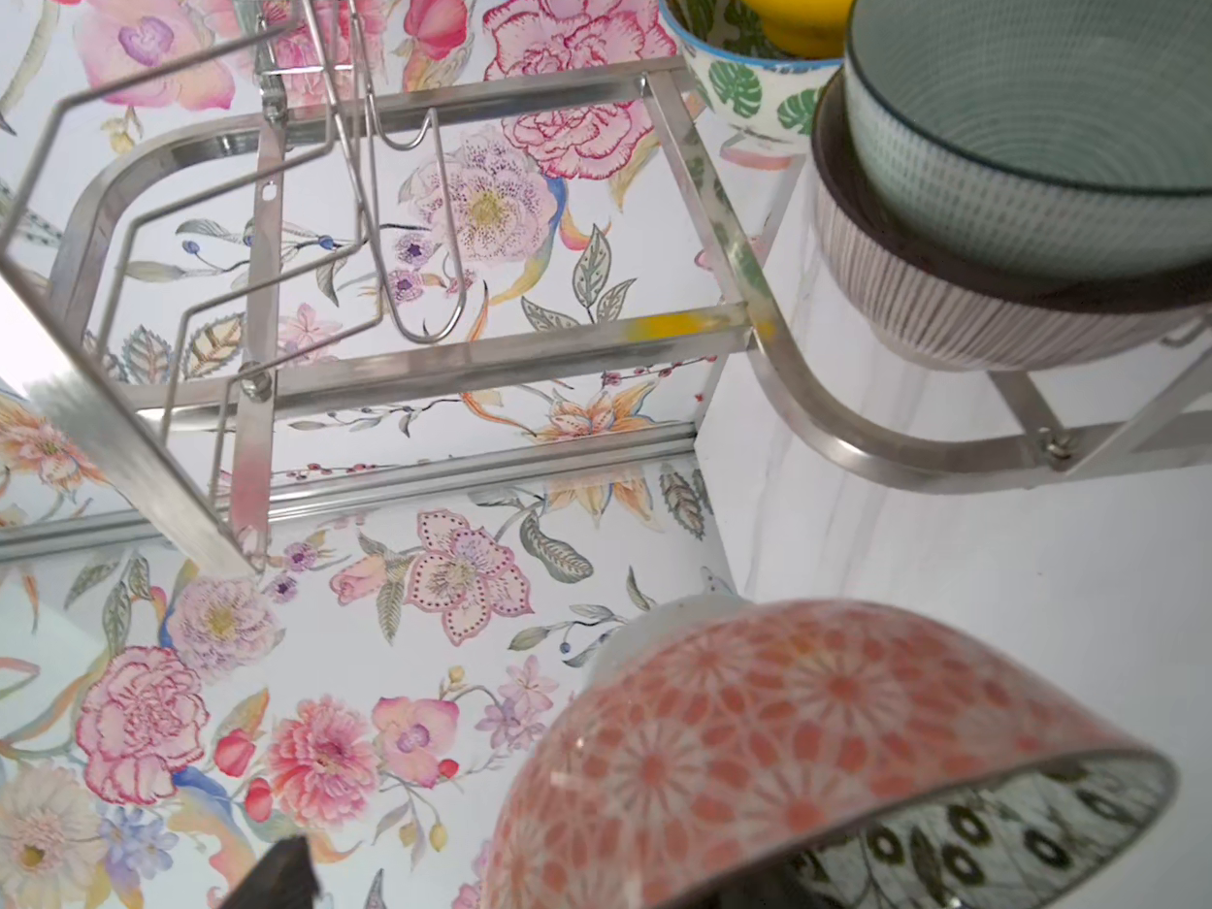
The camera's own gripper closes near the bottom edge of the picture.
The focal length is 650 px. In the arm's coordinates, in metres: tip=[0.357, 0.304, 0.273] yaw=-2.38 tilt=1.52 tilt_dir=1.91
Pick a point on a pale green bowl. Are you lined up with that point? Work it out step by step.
Pale green bowl: at (1107, 110)
Going straight down, the gripper lands at: (516, 872)
Gap right in the picture ≈ -0.125 m, after correcting for the viewing angle (in raw pixels, the point is right of the landing spot)
Gap up in the picture ≈ -0.088 m, after correcting for the viewing angle (in raw pixels, the point is above the landing spot)
Picture right, in the arm's axes = (cos(yaw), sin(yaw)) = (cos(-2.38), sin(-2.38)) = (-0.724, -0.690)
Picture up, in the arm's axes = (-sin(yaw), cos(yaw)) = (0.690, -0.724)
Move = gap right × picture right + gap up × picture up = -0.125 × (-0.724, -0.690) + (-0.088) × (0.690, -0.724) = (0.030, 0.150) m
New position = tip + move = (0.357, 0.304) + (0.030, 0.150) = (0.387, 0.454) m
Distance to move = √(0.030² + 0.150²) = 0.153 m
Lined up (within 0.02 m)? 0.153 ≥ 0.02, so no
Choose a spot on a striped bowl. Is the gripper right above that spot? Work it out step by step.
Striped bowl: at (965, 316)
Going straight down, the gripper lands at: (516, 872)
Gap right in the picture ≈ -0.076 m, after correcting for the viewing angle (in raw pixels, the point is right of the landing spot)
Gap up in the picture ≈ -0.066 m, after correcting for the viewing angle (in raw pixels, the point is above the landing spot)
Picture right, in the arm's axes = (cos(yaw), sin(yaw)) = (cos(-2.38), sin(-2.38)) = (-0.724, -0.690)
Picture up, in the arm's axes = (-sin(yaw), cos(yaw)) = (0.690, -0.724)
Move = gap right × picture right + gap up × picture up = -0.076 × (-0.724, -0.690) + (-0.066) × (0.690, -0.724) = (0.009, 0.100) m
New position = tip + move = (0.357, 0.304) + (0.009, 0.100) = (0.366, 0.404) m
Distance to move = √(0.009² + 0.100²) = 0.100 m
Lined up (within 0.02 m)? 0.100 ≥ 0.02, so no
